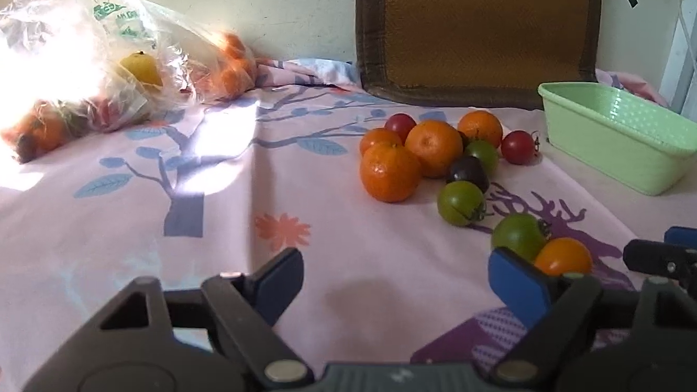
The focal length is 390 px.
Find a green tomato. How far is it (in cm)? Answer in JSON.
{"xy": [460, 199], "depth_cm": 22.1}
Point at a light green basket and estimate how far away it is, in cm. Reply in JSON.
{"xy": [628, 137], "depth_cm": 28.1}
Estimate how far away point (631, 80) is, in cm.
60.6
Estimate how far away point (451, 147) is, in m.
0.265
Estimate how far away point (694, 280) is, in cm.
13.5
